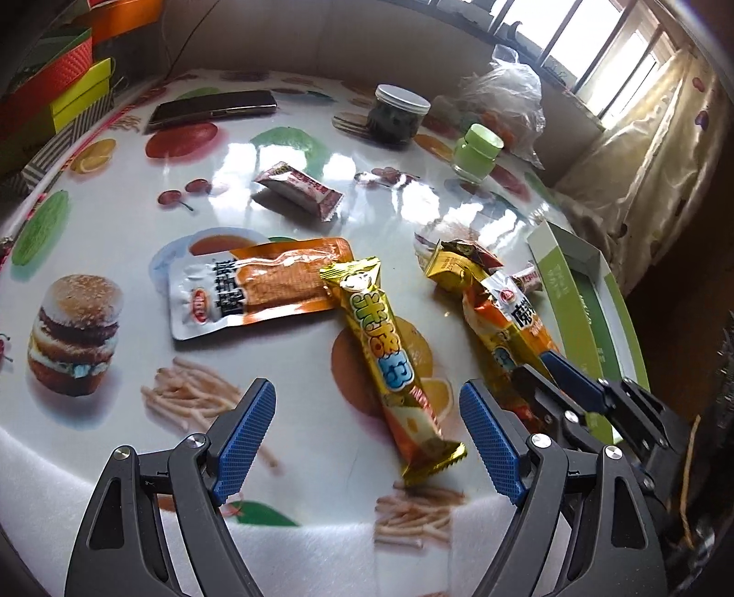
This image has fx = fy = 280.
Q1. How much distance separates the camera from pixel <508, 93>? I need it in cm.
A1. Roughly 34 cm.

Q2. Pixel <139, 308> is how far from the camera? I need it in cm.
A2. Roughly 13 cm.

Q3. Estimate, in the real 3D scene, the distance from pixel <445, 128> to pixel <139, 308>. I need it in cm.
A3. Roughly 50 cm.

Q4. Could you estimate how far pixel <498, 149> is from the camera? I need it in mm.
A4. Roughly 276 mm.

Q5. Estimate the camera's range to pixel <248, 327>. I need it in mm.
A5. Roughly 148 mm.

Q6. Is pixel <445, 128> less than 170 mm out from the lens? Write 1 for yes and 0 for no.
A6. 0

